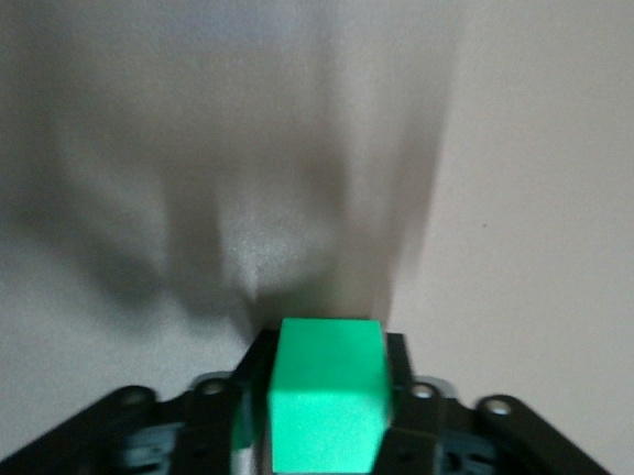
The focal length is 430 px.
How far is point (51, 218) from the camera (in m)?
0.124
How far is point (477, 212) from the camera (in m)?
0.155
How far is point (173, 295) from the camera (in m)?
0.143
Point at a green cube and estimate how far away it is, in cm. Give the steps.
Location: (328, 389)
Opposite edges: (269, 395), (390, 395)
Apparent size = 390 − 269 = 121 px
Actual size ≈ 3.5 cm
Distance = focal length × actual size / apparent size = 430 × 3.5 / 121 = 12.4 cm
